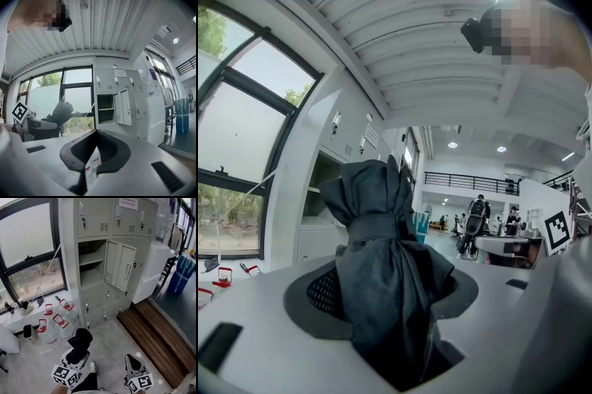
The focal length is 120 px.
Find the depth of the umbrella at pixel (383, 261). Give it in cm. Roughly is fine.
~8 cm

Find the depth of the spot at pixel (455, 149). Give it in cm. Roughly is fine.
~580 cm

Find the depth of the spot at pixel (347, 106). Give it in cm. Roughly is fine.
~63 cm

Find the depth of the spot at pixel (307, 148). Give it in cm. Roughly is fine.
~53 cm

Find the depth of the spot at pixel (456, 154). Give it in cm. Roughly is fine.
~610 cm

